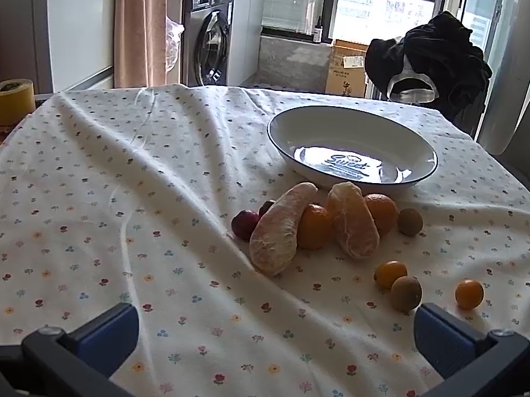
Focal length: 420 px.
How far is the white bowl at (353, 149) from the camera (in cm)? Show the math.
True span: about 20.3 cm
Edge pixels: (269, 140), (437, 157)
Apparent span = sqrt((437 - 269)^2 + (157 - 140)^2) = 169 px
Depth = focal length * true span / apparent span = 420 * 20.3 / 169 = 50.4 cm
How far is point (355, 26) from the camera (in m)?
2.83
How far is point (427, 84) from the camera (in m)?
1.32
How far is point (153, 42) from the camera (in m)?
1.35
